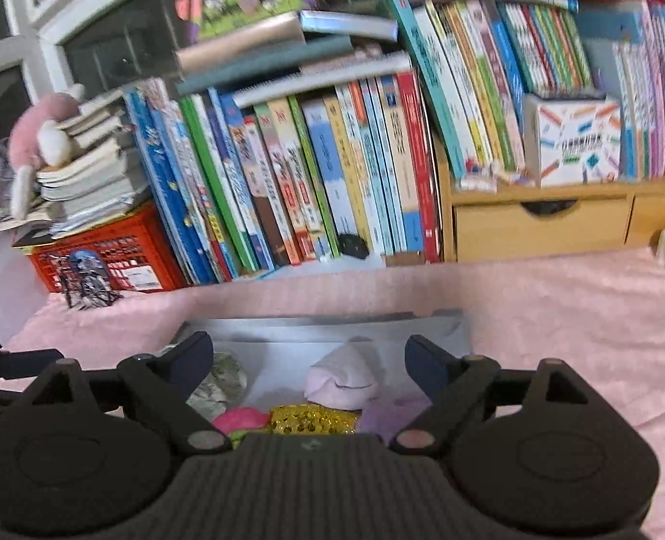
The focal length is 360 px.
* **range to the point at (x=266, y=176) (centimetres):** 42.5
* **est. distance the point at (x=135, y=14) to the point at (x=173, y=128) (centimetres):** 44.6
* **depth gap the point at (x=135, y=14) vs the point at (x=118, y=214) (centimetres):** 12.0
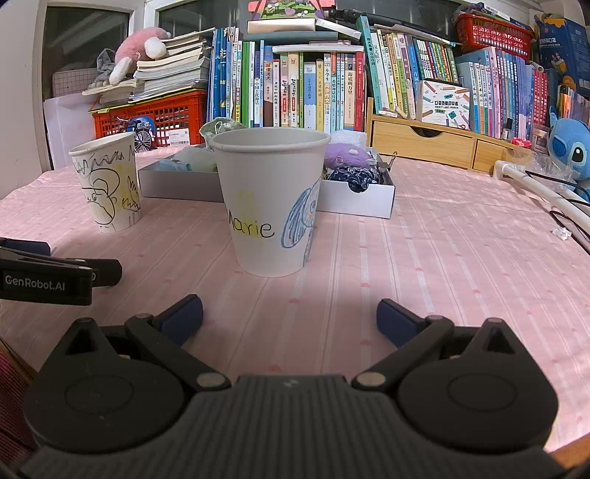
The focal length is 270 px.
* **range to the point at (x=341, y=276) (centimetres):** 18.5
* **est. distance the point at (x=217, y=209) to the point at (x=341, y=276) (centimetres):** 15.5
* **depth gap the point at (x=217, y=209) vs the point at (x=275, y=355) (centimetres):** 15.0
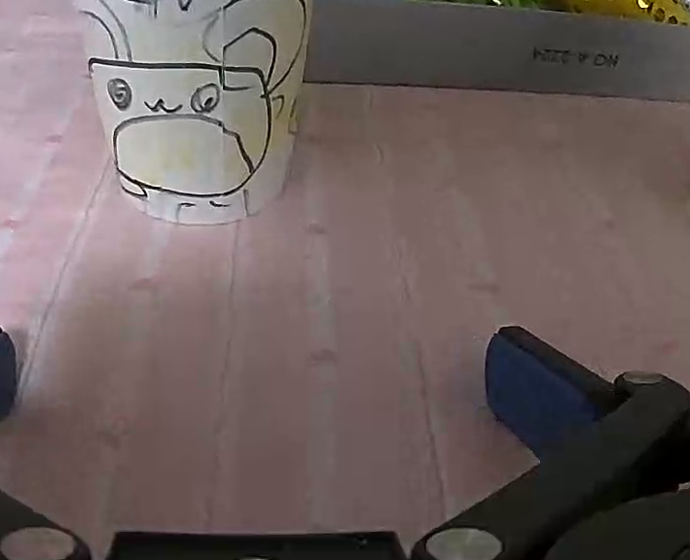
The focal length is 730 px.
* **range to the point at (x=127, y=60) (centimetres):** 16.5
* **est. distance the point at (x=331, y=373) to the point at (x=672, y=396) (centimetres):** 8.2
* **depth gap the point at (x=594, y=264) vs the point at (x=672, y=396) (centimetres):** 10.1
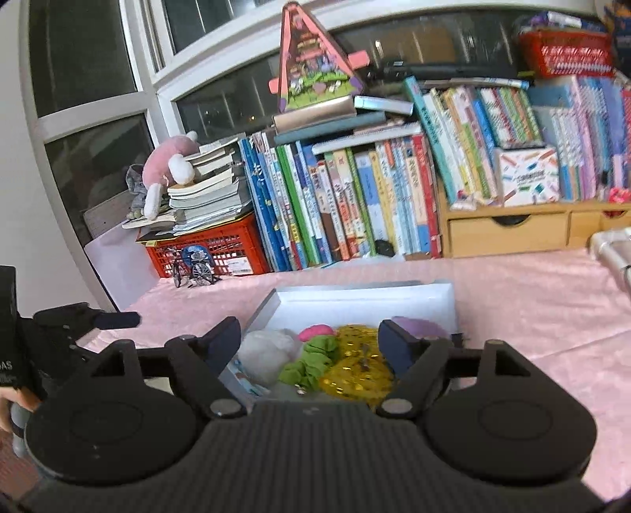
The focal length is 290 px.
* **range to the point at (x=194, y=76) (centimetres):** 69.7
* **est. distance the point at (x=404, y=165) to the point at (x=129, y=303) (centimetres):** 74.6
